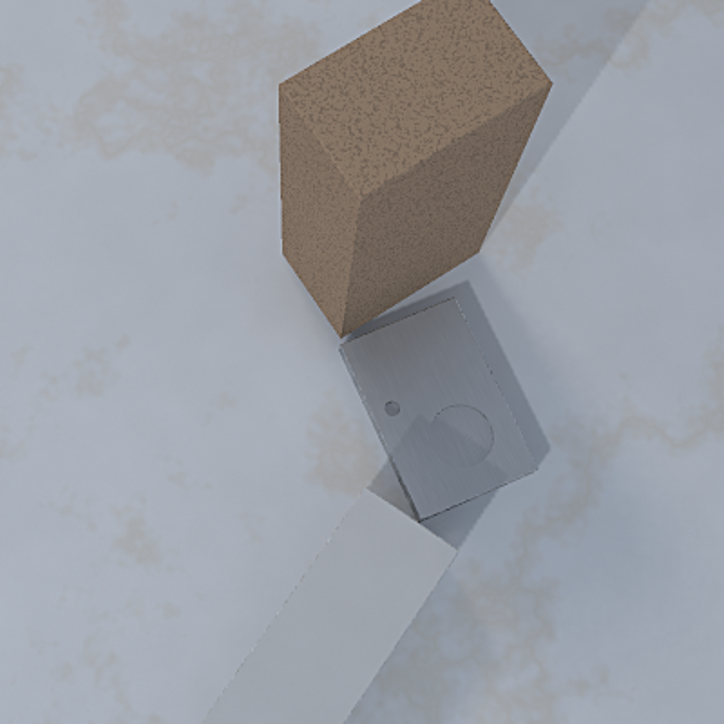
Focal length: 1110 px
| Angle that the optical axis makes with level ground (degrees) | 74 |
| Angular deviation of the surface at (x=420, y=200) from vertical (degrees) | 0 |
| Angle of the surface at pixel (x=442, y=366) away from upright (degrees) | 90 |
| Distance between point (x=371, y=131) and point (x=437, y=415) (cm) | 18 |
